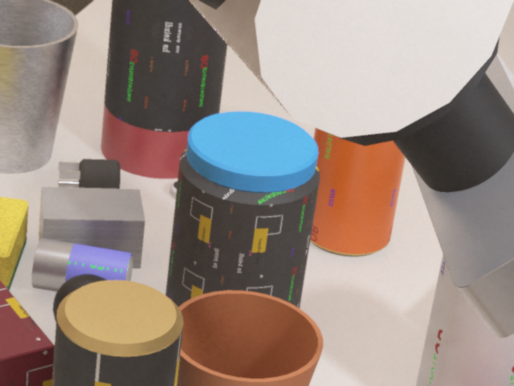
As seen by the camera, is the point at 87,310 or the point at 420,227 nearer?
the point at 87,310

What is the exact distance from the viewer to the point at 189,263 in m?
1.01

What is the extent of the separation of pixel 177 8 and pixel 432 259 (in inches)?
10.03

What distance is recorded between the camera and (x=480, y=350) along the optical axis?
930mm

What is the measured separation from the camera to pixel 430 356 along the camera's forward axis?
0.96 meters

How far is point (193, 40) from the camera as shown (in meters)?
1.15

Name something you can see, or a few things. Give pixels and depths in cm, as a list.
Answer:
- charger (90, 174): 115.5 cm
- block (94, 218): 107.2 cm

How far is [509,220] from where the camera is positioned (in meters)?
0.65

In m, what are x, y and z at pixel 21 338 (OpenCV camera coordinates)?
(-0.130, 0.080, 0.883)

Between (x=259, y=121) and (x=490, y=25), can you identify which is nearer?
(x=490, y=25)

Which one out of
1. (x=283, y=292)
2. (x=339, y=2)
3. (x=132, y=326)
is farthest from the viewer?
(x=283, y=292)

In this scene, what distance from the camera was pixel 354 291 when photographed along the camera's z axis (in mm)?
1102

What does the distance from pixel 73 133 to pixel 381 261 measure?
274 mm

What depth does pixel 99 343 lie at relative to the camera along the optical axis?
2.658 ft

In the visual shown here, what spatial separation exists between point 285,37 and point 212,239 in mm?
423

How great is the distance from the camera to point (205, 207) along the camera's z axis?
0.98m

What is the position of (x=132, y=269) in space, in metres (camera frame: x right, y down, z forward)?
(-0.083, 0.051, 1.067)

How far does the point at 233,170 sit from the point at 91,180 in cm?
21.7
